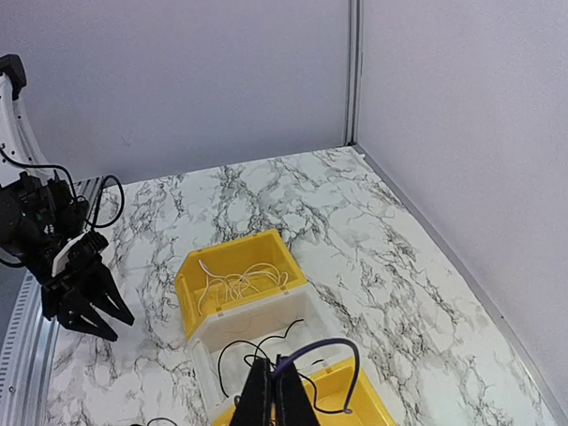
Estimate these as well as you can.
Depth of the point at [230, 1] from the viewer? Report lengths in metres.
0.638 metres
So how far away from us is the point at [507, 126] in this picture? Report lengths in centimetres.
38.5 centimetres
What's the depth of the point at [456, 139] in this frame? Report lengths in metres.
0.505 metres
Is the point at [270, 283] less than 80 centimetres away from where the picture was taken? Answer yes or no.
yes
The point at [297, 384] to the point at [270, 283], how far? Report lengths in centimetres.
44.3 centimetres
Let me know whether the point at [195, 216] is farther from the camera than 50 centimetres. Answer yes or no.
yes
